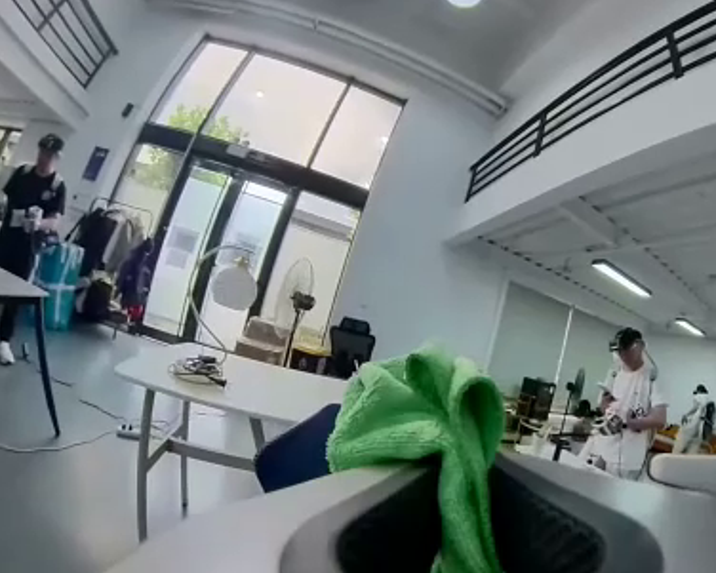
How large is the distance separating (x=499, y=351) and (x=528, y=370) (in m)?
0.713

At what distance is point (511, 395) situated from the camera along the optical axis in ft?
12.817

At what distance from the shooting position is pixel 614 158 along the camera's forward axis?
4.120 ft

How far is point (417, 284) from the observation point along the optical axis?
3.851 metres

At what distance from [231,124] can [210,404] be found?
437.0 centimetres

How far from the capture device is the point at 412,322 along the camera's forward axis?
3811 millimetres

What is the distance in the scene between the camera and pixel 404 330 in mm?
3788

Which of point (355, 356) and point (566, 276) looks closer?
point (355, 356)

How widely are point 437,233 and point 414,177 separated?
0.859 meters

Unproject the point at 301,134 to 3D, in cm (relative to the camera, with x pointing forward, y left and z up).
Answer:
(407.5, 88.3, 215.5)

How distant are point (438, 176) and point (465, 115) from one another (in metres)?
1.283

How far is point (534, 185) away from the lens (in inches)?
82.15

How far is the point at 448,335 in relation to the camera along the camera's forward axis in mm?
3846

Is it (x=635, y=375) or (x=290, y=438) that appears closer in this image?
(x=290, y=438)

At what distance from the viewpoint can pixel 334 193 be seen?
13.235ft

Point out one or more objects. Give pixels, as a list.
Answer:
- green cloth [446, 486]

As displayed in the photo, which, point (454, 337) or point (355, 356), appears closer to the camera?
point (355, 356)

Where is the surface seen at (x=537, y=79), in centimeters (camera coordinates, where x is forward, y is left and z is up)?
(305.7, -225.2, 303.8)
